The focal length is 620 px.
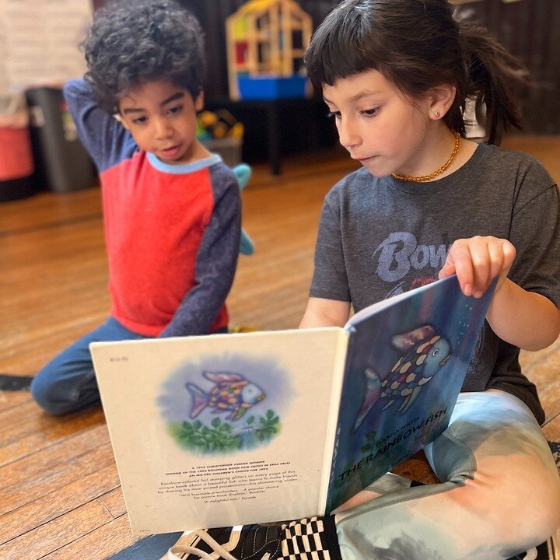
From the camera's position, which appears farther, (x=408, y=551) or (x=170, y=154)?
(x=170, y=154)

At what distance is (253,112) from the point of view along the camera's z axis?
4.12 metres

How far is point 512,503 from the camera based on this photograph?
68cm

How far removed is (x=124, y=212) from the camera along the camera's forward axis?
3.78ft

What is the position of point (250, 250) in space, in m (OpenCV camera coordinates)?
(-0.07, -0.07, 1.35)

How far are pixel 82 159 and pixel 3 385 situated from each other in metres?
2.31

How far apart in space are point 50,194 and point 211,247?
2482mm

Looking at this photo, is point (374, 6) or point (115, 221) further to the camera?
point (115, 221)

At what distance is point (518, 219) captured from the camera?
30.4 inches

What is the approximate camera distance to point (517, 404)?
32.4 inches

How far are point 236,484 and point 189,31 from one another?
2.67 ft

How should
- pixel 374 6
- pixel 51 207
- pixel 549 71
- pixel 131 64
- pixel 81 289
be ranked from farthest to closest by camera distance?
pixel 549 71
pixel 51 207
pixel 81 289
pixel 131 64
pixel 374 6

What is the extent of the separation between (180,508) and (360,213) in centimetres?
45

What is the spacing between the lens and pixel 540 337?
29.0 inches

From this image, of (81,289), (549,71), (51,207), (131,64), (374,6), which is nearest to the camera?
(374,6)

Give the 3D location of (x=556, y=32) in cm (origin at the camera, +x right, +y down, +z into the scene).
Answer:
(190, -170, 423)

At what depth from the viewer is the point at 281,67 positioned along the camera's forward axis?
3598mm

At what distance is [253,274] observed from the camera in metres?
1.81

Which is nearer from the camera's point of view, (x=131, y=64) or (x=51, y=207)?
(x=131, y=64)

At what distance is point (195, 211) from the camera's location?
3.59ft

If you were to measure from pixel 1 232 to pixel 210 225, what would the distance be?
172 centimetres

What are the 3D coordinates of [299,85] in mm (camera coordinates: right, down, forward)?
(110, -1115, 3541)

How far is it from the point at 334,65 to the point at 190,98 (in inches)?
16.8
